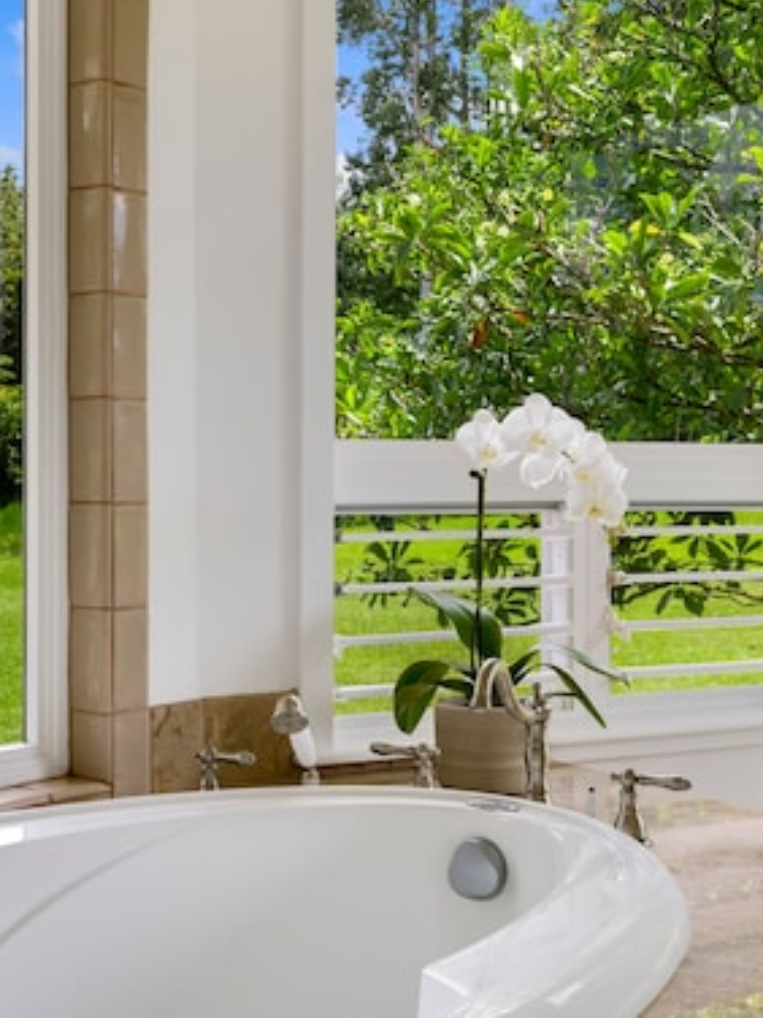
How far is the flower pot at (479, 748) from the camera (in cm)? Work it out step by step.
Edge pixels: (480, 706), (480, 792)
Actual span: about 13.7 cm
Span in pixels = 792 - 706 = 86 px
Focal length: about 1630 px
Distance = focal length * actual span / span in pixels = 1630 * 13.7 / 86 = 259.7 cm
